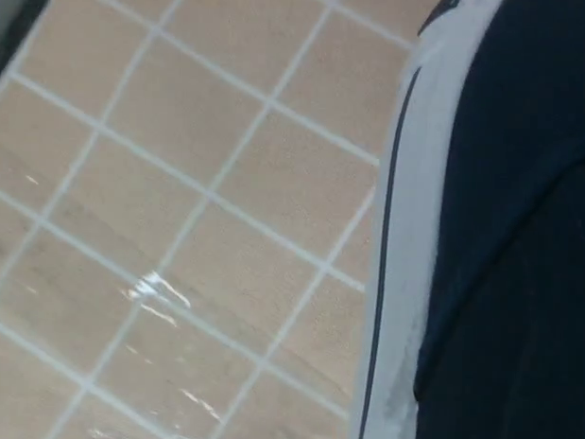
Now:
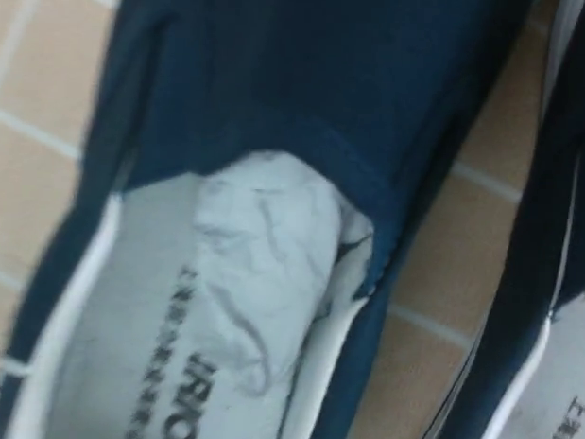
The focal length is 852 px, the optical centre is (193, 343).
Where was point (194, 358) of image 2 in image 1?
out of view
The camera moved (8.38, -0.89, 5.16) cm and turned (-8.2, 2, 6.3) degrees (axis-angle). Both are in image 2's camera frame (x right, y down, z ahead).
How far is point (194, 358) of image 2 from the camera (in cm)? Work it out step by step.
In image 1: out of view, so can't triangulate
Estimated depth ~ 20.9 cm
